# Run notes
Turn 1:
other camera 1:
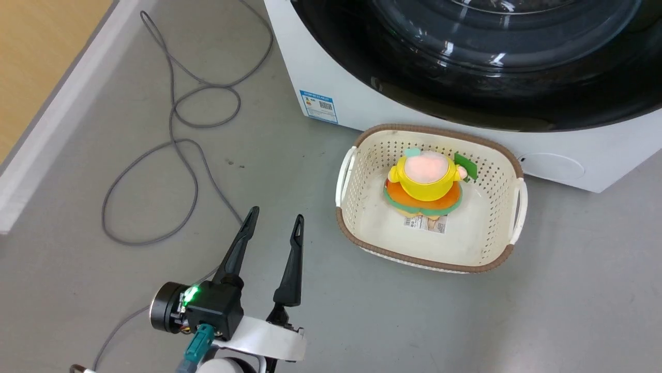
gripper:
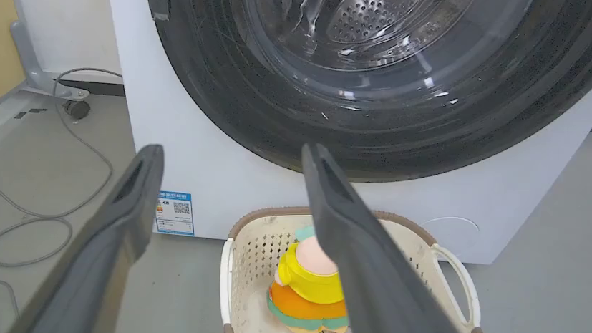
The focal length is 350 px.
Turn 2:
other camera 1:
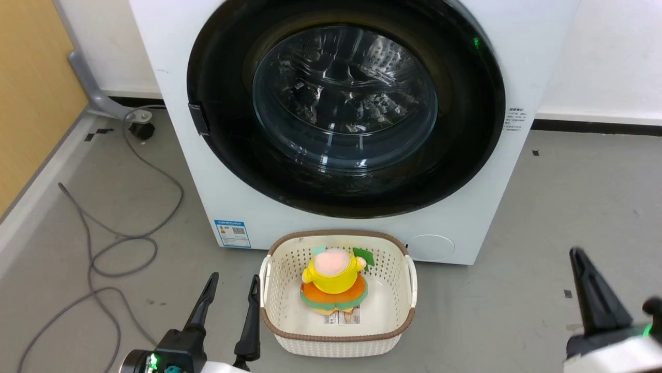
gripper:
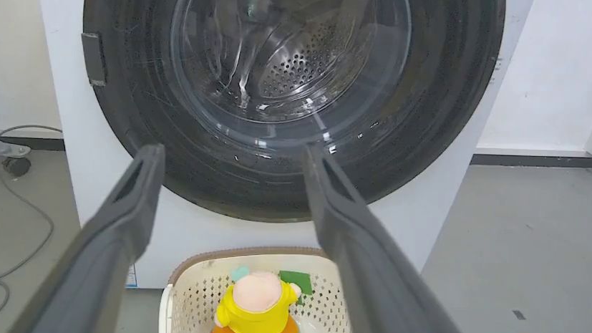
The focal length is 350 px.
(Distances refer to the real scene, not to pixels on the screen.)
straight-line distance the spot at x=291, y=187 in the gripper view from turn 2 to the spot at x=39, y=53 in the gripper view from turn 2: 0.84 m
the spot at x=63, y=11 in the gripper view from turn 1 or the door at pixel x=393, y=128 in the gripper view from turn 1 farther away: the spot at x=63, y=11 in the gripper view from turn 1
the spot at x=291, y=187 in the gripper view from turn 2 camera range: 0.53 m
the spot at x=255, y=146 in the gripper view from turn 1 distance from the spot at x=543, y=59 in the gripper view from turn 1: 0.33 m
